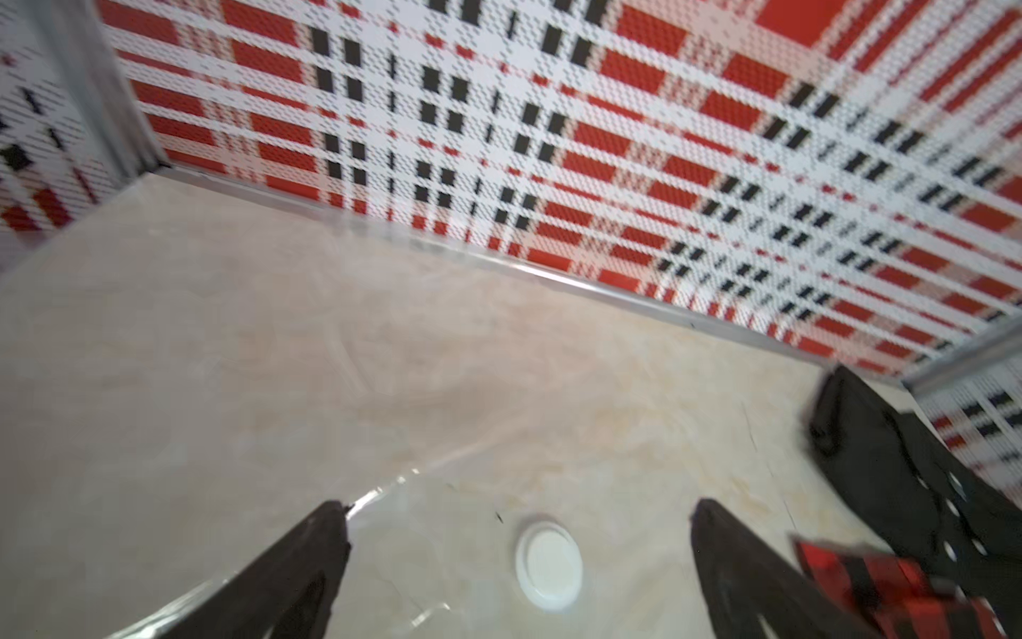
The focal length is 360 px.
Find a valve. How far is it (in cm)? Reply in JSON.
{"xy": [549, 565], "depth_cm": 28.5}
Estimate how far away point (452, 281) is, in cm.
44.0
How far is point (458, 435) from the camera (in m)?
0.327
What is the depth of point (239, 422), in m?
0.286
